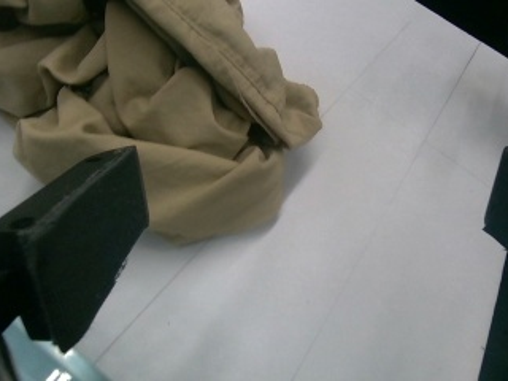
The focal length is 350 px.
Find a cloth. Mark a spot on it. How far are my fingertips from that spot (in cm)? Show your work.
Where the fingertips would meet: at (310, 175), depth ~ 10.8 cm
Cloth: at (148, 75), depth ~ 17.8 cm
Forward = object depth - fingertip depth = 17.8 - 10.8 = 7.0 cm
Right of the fingertips ~ -8.1 cm
Down from the fingertips ~ -5.5 cm
Total distance = sqrt(forward**2 + right**2 + down**2) = sqrt(7.0**2 + (-8.1)**2 + (-5.5)**2) = 12.0 cm
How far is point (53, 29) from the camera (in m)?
0.20
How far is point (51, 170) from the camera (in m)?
0.17
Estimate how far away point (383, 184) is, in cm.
29.3
